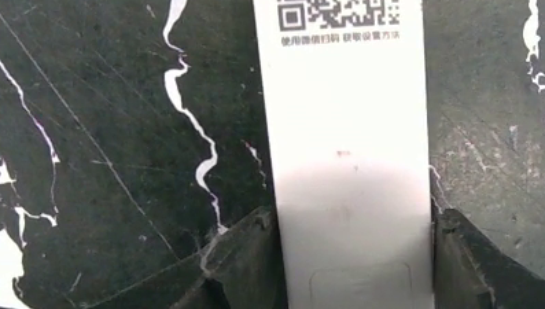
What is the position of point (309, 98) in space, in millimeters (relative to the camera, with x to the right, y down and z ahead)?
(8, -12, 127)

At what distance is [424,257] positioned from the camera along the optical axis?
0.442 ft

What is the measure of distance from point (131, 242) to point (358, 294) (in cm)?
6.2

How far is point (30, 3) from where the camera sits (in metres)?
0.149

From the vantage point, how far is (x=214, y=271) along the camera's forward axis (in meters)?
0.103

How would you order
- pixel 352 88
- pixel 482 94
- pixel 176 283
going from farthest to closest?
pixel 482 94
pixel 352 88
pixel 176 283

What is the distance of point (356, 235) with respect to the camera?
135 millimetres

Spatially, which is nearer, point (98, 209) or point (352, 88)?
point (352, 88)

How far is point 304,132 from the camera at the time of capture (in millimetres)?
129

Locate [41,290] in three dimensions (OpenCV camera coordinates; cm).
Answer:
(-5.9, 3.5, 16.8)

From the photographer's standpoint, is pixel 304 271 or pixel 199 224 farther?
pixel 199 224

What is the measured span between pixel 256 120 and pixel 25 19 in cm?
5.7

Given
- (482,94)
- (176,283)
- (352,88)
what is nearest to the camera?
(176,283)

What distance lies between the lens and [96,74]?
0.152 metres

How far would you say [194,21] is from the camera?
14.7 centimetres

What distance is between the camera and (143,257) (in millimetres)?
164

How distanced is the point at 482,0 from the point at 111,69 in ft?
0.301

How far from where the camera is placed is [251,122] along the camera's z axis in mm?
153

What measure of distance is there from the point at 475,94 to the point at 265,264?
0.067 m

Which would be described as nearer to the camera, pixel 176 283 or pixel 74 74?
pixel 176 283

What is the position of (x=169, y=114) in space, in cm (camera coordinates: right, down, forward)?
(-2.4, -1.0, 15.4)

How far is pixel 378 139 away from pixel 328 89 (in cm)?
1.5
